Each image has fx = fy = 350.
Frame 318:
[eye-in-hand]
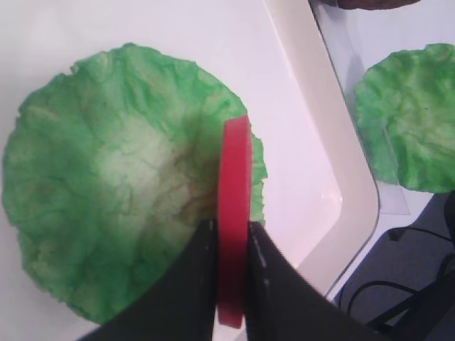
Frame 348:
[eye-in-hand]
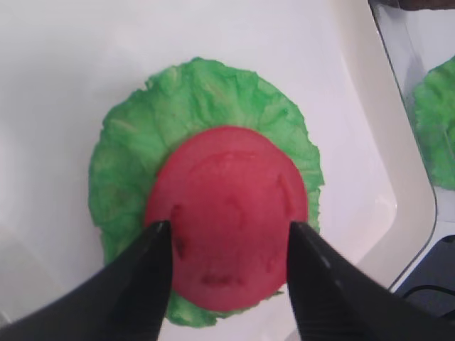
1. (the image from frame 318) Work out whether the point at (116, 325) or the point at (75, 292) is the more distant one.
The point at (75, 292) lies farther out.
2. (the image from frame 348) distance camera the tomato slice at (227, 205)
About 13.2 cm.
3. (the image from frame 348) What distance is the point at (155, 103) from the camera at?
The camera is 14.7 cm from the point at (155, 103).
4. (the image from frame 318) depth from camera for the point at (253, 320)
I'd say 8.7 cm.
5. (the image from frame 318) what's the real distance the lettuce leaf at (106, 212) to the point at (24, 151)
They're about 3.8 cm apart.
